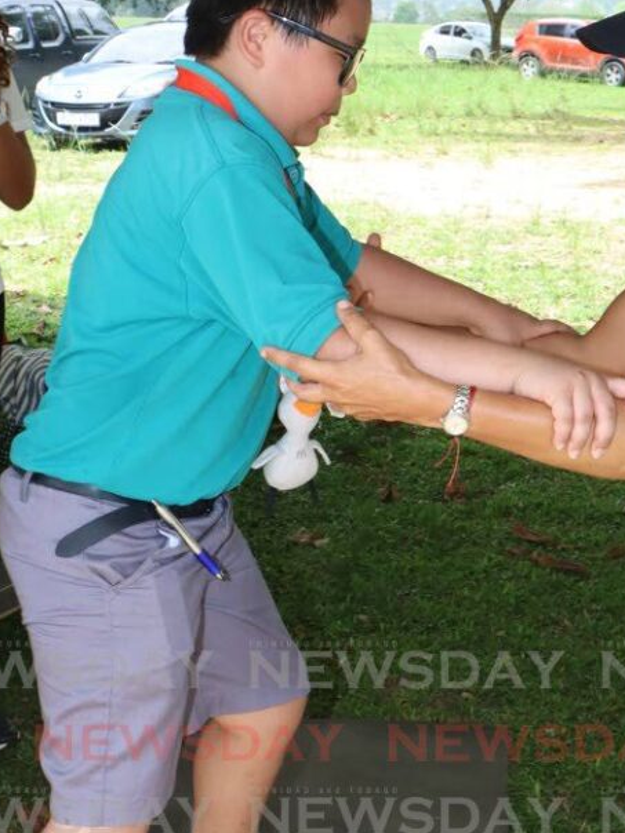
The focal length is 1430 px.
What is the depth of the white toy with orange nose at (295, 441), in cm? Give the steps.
Opposite edges: (315, 405), (278, 492)
Physical size ≈ 18.1 cm
Apparent size = √((315 - 278)² + (492 - 405)²) = 95 px
Distance = focal length · physical size / apparent size = 1430 · 18.1 / 95 = 272.5 cm
